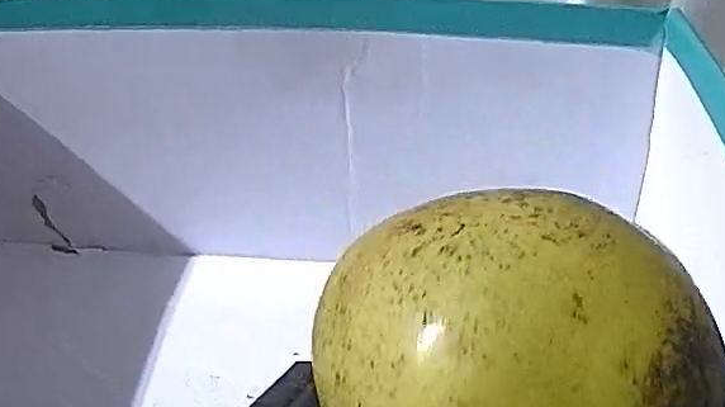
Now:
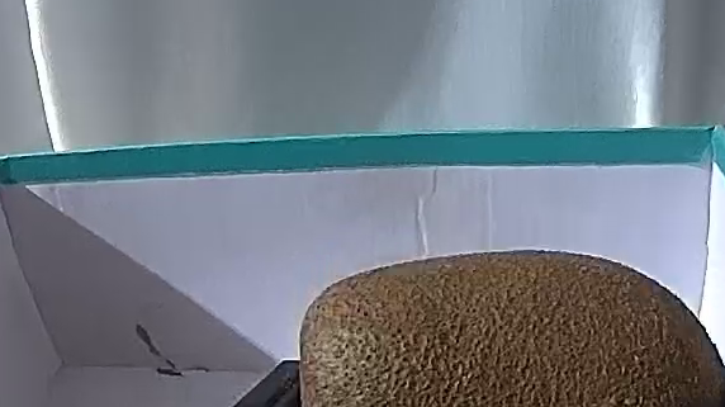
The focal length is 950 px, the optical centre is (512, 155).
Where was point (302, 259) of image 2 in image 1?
[214, 127]
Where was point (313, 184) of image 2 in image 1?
[233, 43]
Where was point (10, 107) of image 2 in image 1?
out of view
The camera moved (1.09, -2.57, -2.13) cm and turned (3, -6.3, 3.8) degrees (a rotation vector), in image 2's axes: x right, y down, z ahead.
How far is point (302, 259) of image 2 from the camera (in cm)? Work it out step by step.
In image 1: (214, 127)
Lens distortion: too large to triangulate
Depth by eye ~ 34.5 cm
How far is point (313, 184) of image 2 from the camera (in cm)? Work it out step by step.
In image 1: (233, 43)
Lens distortion: too large to triangulate
Depth by eye ~ 33.0 cm
